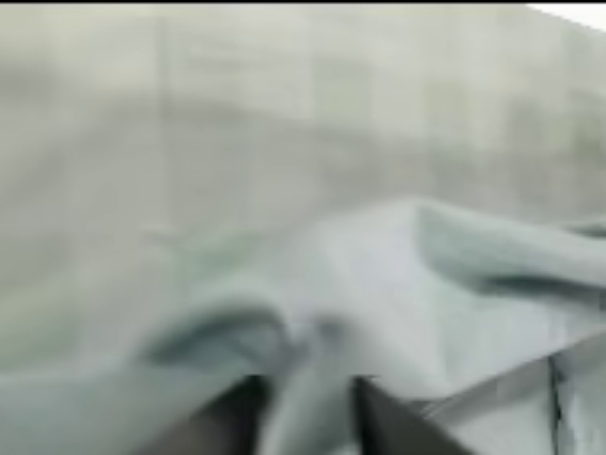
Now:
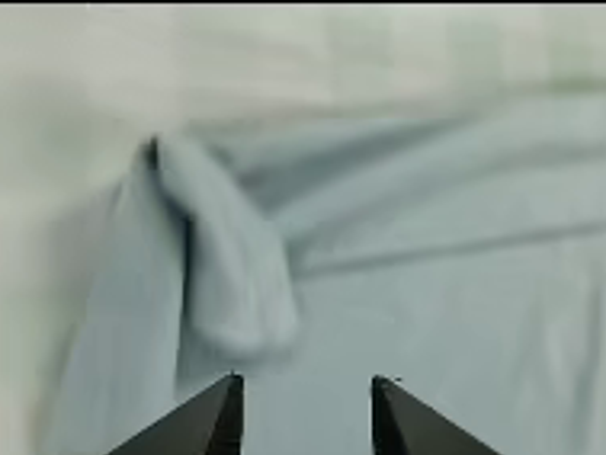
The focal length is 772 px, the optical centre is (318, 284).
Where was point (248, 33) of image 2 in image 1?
out of view
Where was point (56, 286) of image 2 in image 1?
out of view
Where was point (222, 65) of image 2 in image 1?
out of view
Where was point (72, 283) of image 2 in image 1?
out of view
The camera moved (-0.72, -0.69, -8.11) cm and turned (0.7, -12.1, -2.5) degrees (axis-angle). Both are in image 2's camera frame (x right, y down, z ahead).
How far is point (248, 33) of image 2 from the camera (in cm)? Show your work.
Match in image 1: out of view, so can't triangulate
Depth by eye ≈ 33.6 cm
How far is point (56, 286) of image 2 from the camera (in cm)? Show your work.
Match in image 1: out of view, so can't triangulate
Depth by eye ≈ 28.1 cm
